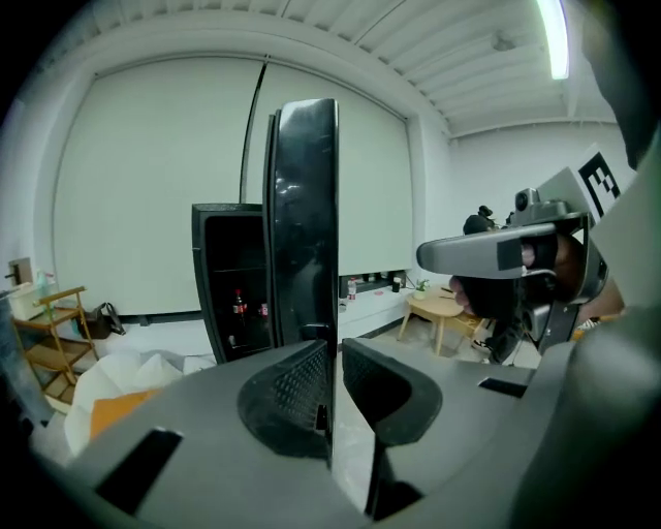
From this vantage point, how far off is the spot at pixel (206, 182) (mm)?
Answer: roughly 754 mm
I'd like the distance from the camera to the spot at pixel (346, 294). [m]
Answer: roughly 1.343 m
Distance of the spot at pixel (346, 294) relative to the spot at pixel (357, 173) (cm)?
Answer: roughly 110.0 cm
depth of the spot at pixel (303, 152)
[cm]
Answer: roughly 9.2 cm
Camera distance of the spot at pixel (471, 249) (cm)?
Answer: roughly 8.1 cm
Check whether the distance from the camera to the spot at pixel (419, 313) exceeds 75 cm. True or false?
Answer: true
